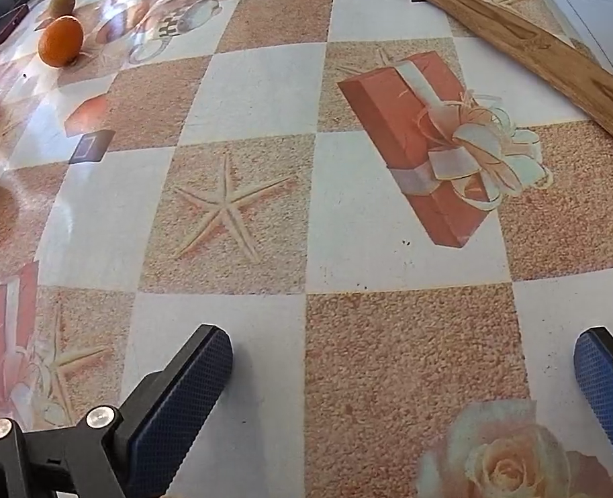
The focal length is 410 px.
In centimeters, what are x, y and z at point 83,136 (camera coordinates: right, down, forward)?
(-11.8, -5.3, 18.6)

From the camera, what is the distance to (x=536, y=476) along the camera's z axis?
85mm

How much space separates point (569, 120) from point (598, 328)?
0.093m

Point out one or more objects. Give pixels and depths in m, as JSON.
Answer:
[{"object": "long wooden board", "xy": [465, 15], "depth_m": 0.169}, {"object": "patterned tablecloth", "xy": [398, 236], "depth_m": 0.130}]

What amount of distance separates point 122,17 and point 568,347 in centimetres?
33.2

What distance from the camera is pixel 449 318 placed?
0.114 meters

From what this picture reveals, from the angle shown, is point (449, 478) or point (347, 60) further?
point (347, 60)

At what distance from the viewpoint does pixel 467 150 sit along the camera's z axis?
0.462 feet

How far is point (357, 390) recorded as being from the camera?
0.110m

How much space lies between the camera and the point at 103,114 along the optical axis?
19.2 cm

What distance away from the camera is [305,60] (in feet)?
0.600

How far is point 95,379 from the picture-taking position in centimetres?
12.4

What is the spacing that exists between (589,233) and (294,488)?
0.394ft

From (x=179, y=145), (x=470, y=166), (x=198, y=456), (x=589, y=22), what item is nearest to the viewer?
(x=198, y=456)

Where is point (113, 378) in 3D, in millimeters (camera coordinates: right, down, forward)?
(-66, 43, 124)

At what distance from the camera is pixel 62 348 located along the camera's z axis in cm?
13.2

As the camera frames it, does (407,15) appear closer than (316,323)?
No
